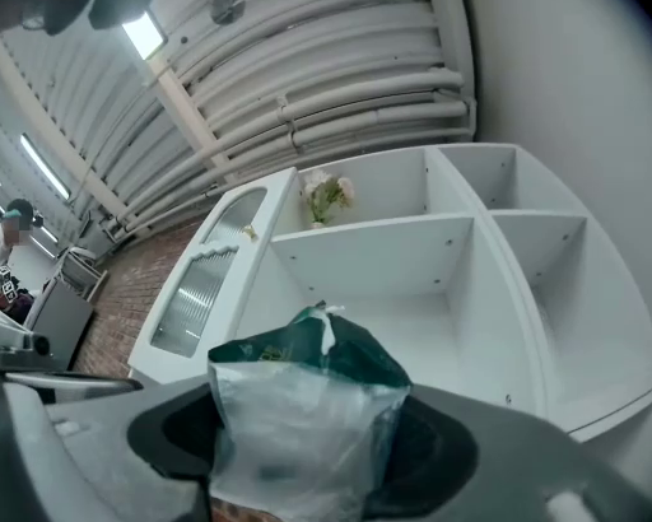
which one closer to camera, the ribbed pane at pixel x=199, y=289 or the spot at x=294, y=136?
The ribbed pane at pixel x=199, y=289 is closer.
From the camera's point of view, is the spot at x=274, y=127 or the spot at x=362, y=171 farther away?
I think the spot at x=274, y=127.
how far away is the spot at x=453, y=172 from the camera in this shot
Roughly 0.397 m.
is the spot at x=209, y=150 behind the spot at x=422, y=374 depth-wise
Yes.
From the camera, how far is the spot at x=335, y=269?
The depth is 0.459 m.
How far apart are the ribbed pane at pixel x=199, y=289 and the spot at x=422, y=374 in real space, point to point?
It's about 0.530 m.
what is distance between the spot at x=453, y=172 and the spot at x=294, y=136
Just about 1.015 m.
